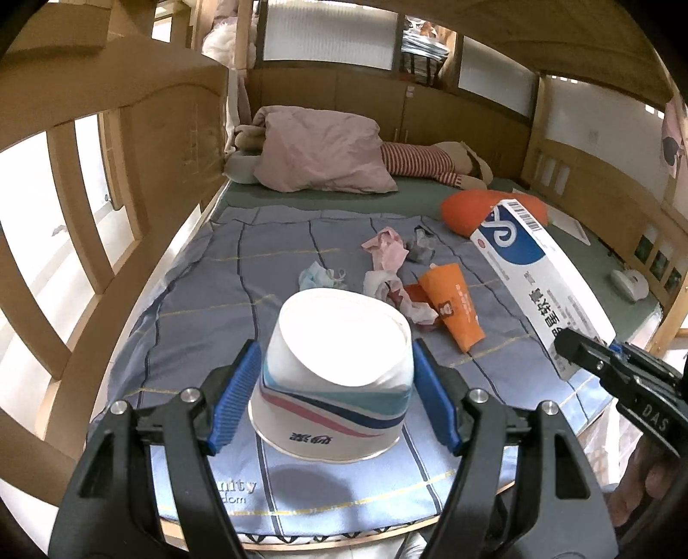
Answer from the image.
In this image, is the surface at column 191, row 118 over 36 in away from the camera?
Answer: No.
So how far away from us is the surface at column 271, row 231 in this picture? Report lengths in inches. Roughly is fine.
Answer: 23 in.
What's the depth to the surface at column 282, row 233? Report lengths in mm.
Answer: 591 mm.
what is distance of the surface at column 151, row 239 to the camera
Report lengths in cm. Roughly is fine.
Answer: 40 cm.
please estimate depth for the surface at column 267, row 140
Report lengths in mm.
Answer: 768 mm.
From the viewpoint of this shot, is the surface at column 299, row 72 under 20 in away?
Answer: No.
